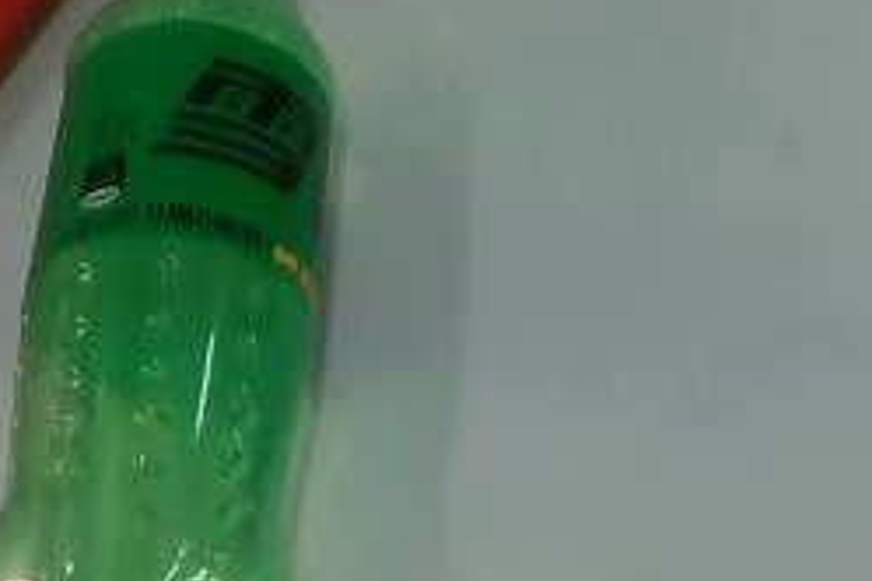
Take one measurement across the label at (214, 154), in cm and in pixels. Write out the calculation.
True span ≈ 5.6 cm
Edge pixels: (62, 133), (322, 170)
Apparent span = sqrt((322 - 62)^2 + (170 - 133)^2) = 263 px
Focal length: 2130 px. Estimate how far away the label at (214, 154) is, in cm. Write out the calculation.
Depth = focal length * true span / apparent span = 2130 * 5.6 / 263 = 45.4 cm
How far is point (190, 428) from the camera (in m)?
0.416
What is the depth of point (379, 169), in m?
0.517
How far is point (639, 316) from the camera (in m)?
0.486
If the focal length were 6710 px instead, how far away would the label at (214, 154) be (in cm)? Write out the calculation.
Depth = focal length * true span / apparent span = 6710 * 5.6 / 263 = 142.9 cm
